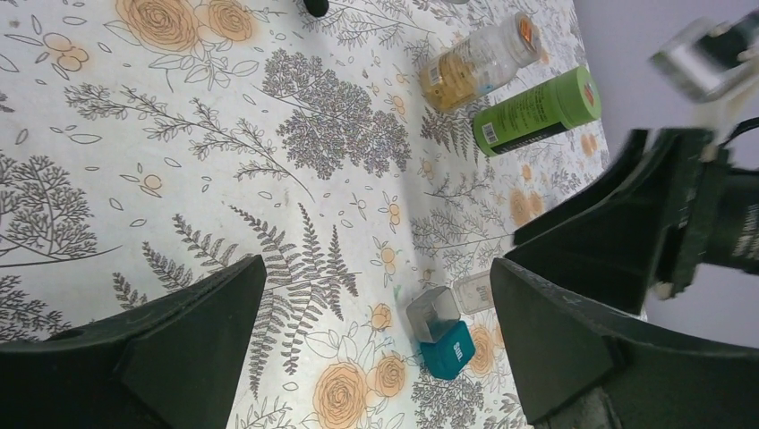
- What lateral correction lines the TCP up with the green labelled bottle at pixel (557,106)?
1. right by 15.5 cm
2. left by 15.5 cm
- 1
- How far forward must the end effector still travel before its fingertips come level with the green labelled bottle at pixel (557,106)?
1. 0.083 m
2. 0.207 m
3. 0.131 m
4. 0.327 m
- 2
